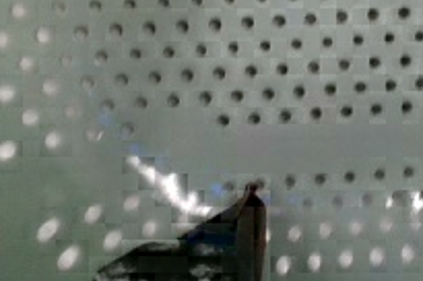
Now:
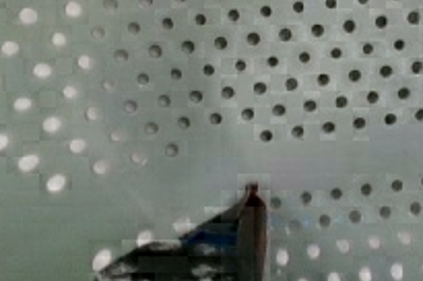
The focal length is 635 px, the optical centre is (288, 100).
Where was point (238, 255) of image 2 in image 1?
on the gripper
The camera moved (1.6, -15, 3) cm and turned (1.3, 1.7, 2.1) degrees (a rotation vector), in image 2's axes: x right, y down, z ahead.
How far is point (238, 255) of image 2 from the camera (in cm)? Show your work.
Same point in image 1: it moves with the camera, so can't triangulate
Depth ≈ 12.1 cm
